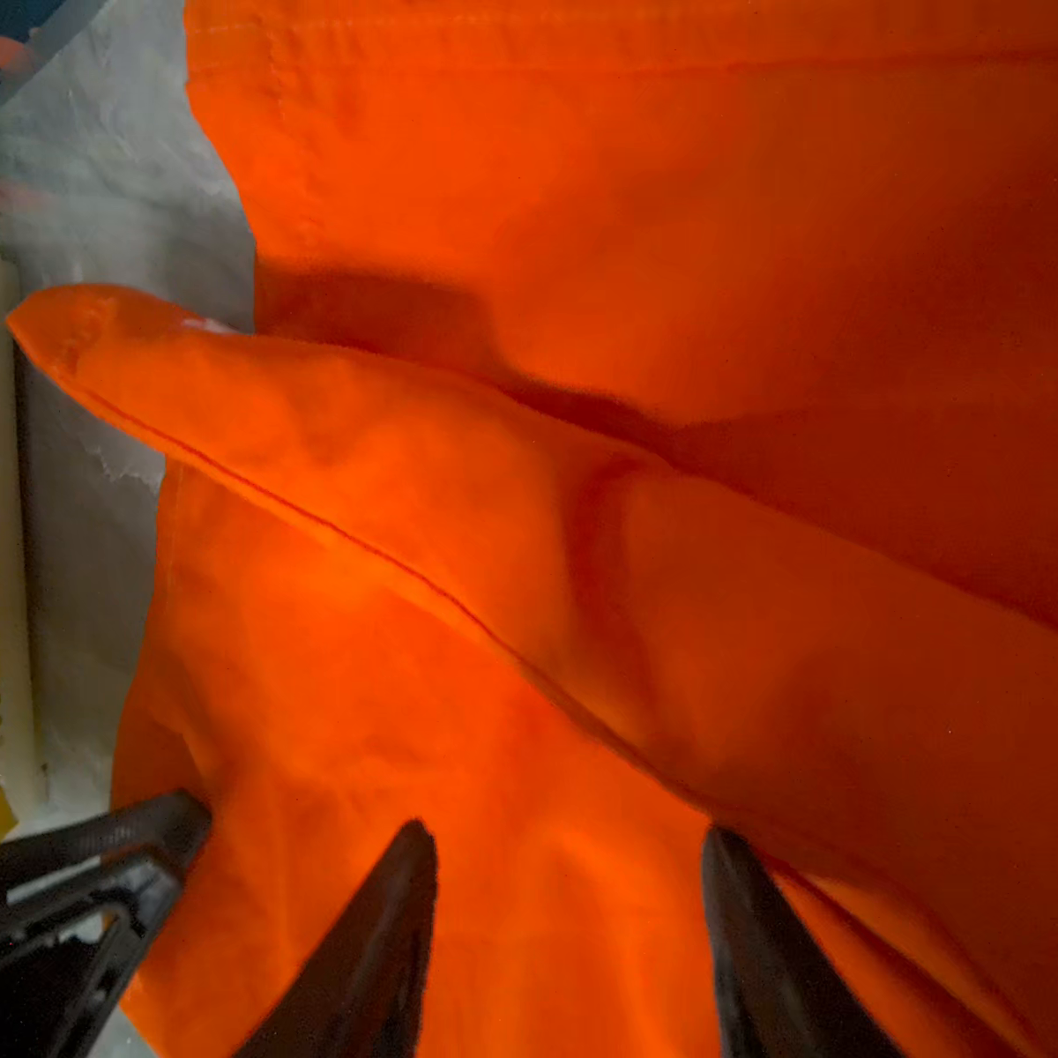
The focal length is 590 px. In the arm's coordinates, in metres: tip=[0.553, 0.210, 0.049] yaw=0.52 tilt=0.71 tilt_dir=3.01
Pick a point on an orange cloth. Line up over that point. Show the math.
Orange cloth: at (782, 420)
Where the gripper would land: (610, 795)
Gap right in the picture: about 0.028 m
Gap up in the picture: about 0.063 m
Picture right, in the arm's axes = (cos(yaw), sin(yaw)) = (cos(0.52), sin(0.52)) = (0.868, 0.497)
Picture up, in the arm's axes = (-sin(yaw), cos(yaw)) = (-0.497, 0.868)
Move = gap right * picture right + gap up * picture up = 0.028 * (0.868, 0.497) + 0.063 * (-0.497, 0.868) = (-0.007, 0.069) m
New position = tip + move = (0.553, 0.210) + (-0.007, 0.069) = (0.546, 0.279) m
Length of the move = sqrt((-0.007)^2 + 0.069^2) = 0.069 m
Lined up already (within 0.02 m)? 0.069 >= 0.02, so no
